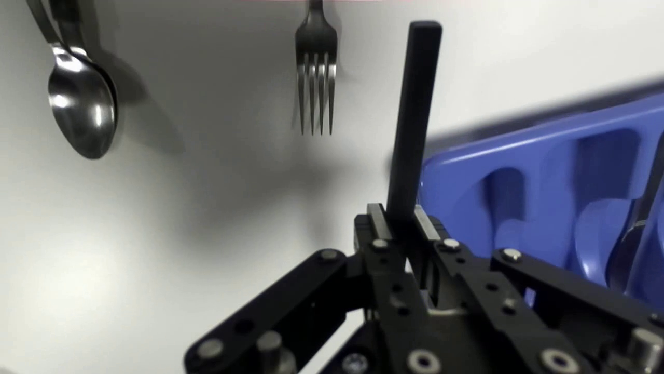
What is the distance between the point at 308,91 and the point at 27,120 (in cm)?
20.0

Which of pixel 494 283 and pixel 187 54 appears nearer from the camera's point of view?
pixel 494 283

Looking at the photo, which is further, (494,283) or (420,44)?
(420,44)

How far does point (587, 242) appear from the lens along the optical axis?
0.31 meters

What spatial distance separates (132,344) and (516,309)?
43.3 cm

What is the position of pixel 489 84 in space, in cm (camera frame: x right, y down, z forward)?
(11.0, -6.8, 23.9)

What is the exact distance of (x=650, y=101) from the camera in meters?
0.20

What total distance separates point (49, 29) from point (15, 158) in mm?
113

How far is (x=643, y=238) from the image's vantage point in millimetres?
313

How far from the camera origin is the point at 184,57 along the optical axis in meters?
0.23

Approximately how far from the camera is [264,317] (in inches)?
3.64

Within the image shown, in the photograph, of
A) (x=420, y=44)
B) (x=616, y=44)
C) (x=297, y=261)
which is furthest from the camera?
(x=297, y=261)

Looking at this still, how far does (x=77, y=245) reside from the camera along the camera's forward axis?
0.32 meters

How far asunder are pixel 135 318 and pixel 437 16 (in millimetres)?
393

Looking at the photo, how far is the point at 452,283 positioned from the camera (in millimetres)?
109

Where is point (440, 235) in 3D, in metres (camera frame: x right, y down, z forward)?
(0.045, 0.019, 0.139)

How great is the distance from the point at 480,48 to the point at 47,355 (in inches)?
21.00

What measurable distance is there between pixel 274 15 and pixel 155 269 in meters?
0.25

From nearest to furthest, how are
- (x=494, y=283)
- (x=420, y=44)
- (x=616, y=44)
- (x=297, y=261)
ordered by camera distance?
(x=494, y=283) < (x=420, y=44) < (x=616, y=44) < (x=297, y=261)

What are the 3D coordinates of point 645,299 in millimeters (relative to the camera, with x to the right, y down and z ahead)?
(313, 111, 350)

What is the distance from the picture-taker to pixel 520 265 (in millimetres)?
115

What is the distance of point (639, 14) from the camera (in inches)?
8.53

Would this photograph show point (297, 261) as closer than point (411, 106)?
No
